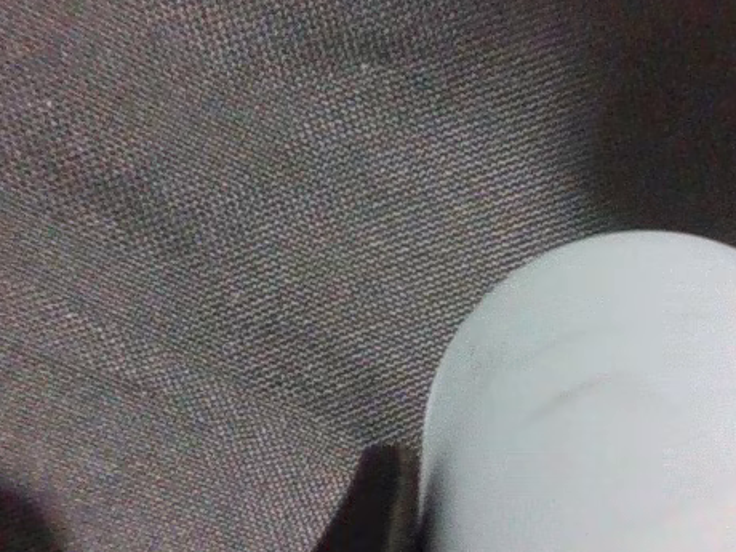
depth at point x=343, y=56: 22 centimetres
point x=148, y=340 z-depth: 24 centimetres
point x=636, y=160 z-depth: 23 centimetres
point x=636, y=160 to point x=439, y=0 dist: 6 centimetres
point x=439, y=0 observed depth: 22 centimetres
